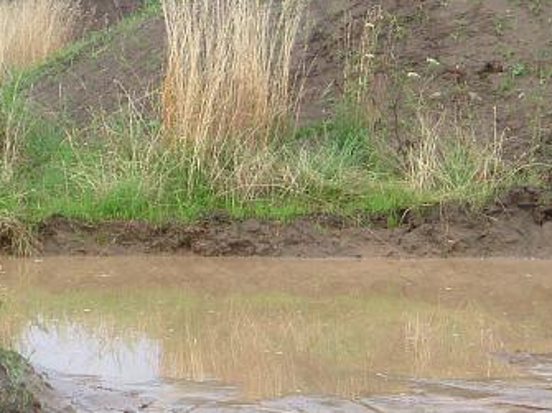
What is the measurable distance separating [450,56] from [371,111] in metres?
1.23

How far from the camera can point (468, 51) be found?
15.2 metres

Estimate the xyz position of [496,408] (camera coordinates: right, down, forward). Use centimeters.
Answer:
(116, 107, 760)

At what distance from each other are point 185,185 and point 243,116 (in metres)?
0.92

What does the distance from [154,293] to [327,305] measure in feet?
4.34

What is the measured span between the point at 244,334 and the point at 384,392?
1.76 meters

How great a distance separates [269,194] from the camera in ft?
42.3

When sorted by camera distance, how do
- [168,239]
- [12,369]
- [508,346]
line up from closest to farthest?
[12,369] < [508,346] < [168,239]

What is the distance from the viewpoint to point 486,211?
12.9 m

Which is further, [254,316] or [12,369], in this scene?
[254,316]

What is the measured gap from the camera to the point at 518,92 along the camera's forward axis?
585 inches

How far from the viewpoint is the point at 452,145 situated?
13844 mm

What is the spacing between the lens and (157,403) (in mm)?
7793

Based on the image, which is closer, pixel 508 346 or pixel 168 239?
pixel 508 346

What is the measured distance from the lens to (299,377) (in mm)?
8423

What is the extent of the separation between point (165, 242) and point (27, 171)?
168cm

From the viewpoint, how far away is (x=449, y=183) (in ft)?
42.9

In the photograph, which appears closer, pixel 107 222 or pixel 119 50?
pixel 107 222

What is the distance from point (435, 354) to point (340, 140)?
17.7 ft

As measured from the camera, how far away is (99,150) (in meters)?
13.5

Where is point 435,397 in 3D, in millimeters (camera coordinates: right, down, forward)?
(875, 1047, 7893)

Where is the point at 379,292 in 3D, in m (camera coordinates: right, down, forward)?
(0.80, 0.66, 11.11)

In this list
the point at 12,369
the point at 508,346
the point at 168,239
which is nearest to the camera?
the point at 12,369
